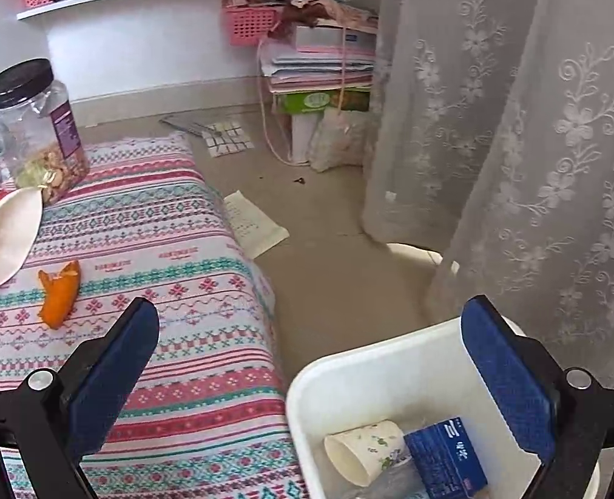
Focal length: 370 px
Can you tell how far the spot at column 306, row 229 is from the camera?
77cm

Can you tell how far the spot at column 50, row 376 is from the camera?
7cm

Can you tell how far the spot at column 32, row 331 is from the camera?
28cm

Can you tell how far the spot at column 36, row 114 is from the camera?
32cm

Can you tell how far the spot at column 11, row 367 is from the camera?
25cm

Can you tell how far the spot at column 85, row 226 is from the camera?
37cm

